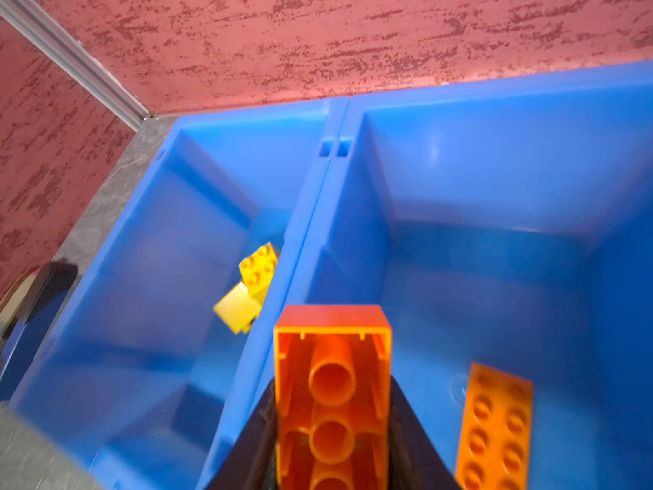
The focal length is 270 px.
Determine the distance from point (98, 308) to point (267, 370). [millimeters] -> 142 mm.
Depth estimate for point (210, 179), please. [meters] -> 0.243 m.
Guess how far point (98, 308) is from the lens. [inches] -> 7.0 in.
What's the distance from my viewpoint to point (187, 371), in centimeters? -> 24.6 cm.
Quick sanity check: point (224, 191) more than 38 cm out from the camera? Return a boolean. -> False
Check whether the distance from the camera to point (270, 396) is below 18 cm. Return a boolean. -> True
